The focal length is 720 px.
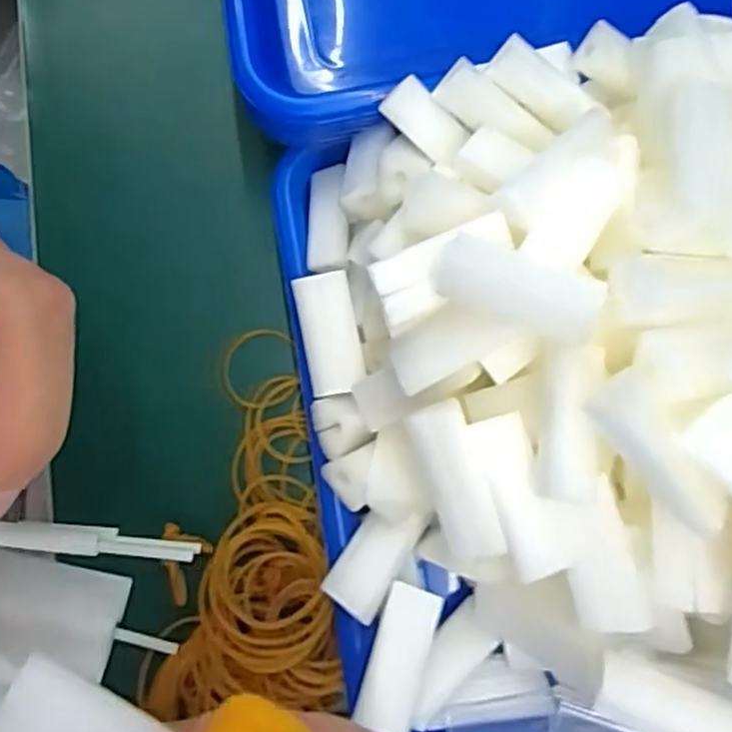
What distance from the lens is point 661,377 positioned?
0.205 meters

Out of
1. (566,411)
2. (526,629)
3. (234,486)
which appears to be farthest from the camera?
(234,486)

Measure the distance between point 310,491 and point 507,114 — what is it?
6.53 inches

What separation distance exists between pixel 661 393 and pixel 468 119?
4.36 inches

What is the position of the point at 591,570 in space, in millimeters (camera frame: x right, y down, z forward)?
(64, 55, 225)

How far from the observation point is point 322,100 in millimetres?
263

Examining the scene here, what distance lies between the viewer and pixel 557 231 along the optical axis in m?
0.217

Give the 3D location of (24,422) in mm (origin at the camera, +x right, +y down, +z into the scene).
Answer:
(-70, 11, 150)

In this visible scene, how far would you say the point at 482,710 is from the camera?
11.13 inches

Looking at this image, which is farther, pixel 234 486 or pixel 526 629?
pixel 234 486

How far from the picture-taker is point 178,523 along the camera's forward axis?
0.302 m

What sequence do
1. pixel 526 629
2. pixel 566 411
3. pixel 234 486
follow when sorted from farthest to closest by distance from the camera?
pixel 234 486, pixel 526 629, pixel 566 411

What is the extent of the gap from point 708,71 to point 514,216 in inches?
2.96

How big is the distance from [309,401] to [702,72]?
0.173 m

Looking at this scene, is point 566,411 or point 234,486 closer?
point 566,411

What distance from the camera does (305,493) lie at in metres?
0.303

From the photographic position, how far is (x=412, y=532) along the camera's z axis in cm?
27.2

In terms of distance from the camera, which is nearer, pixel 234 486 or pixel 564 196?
pixel 564 196

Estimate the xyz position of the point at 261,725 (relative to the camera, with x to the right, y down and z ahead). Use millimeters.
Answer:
(-19, 62, 143)

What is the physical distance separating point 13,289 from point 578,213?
0.519 ft

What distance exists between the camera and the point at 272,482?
0.305 m

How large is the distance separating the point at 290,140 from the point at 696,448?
18.2 centimetres

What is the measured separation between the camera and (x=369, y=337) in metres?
0.274
